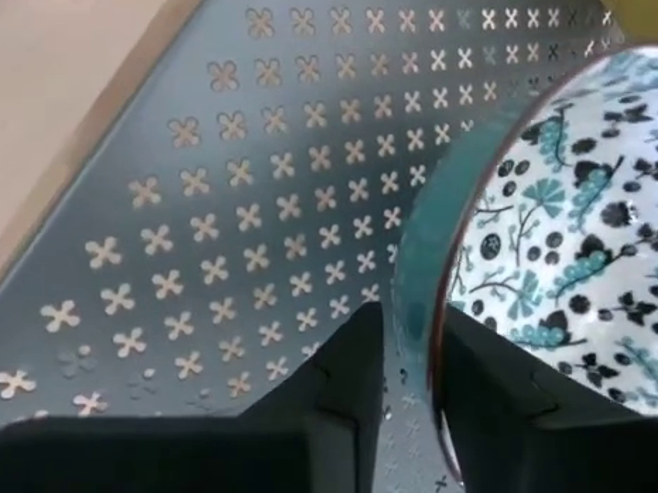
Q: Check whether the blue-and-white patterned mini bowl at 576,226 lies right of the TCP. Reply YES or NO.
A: YES.
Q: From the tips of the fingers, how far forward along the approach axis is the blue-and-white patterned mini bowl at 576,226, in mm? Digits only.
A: 55
